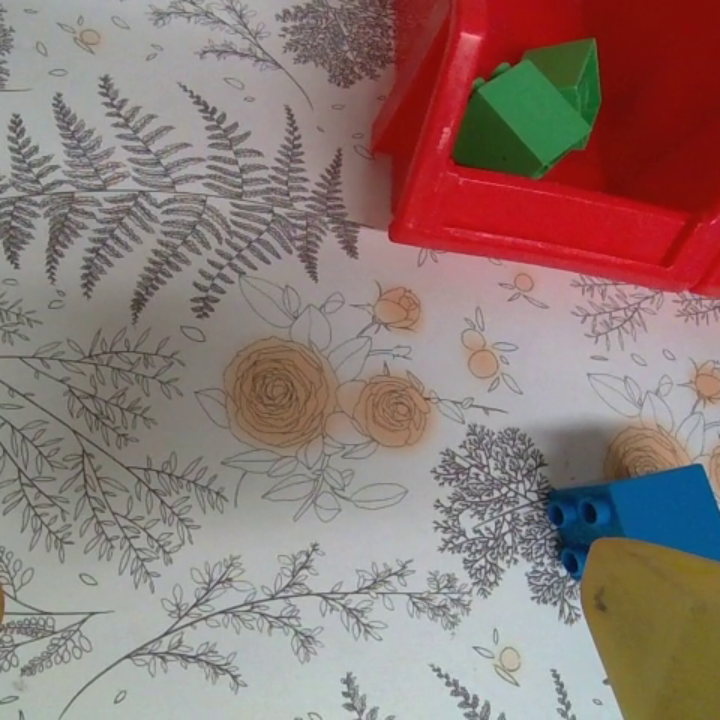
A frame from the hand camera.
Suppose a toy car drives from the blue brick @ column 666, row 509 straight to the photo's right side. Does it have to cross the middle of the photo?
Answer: No.
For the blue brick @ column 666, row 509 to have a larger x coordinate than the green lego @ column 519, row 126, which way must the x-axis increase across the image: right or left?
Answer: Right.
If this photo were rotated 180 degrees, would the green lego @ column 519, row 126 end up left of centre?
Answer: Yes.
